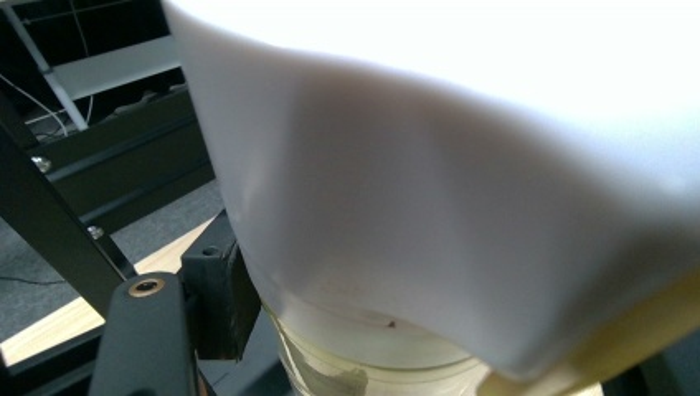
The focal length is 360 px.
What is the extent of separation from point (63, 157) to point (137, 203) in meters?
0.047

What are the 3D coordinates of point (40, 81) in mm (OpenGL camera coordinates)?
(-1326, 500, -1522)

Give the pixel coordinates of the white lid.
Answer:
(461, 165)

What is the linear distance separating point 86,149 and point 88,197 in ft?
0.091

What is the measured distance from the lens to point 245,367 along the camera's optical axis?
0.303 m

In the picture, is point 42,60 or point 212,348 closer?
point 212,348

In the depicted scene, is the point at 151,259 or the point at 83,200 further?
the point at 151,259

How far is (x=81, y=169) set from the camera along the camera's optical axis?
0.601 feet

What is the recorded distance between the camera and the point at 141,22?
1571 millimetres

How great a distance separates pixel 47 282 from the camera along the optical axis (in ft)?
3.695

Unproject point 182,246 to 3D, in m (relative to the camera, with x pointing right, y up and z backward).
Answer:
(-0.197, -0.057, -0.419)

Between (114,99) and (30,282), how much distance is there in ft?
3.541

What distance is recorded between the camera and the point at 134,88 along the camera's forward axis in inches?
75.57

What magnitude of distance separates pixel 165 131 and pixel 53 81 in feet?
5.555

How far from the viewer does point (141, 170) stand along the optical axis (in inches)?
8.06

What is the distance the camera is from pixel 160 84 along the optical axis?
2.016 m

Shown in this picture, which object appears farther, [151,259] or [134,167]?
[151,259]

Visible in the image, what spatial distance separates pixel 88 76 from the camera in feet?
5.066
